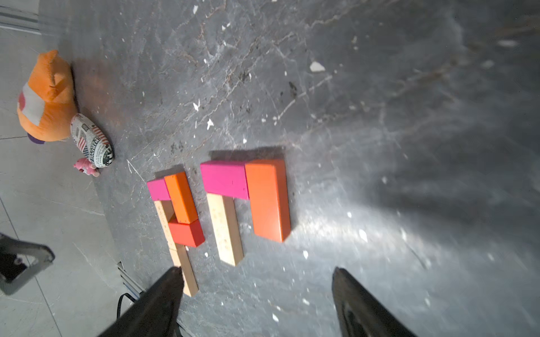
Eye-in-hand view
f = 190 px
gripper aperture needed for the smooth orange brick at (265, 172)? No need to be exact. about 3 cm
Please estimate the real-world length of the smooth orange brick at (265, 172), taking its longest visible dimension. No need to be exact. about 6 cm
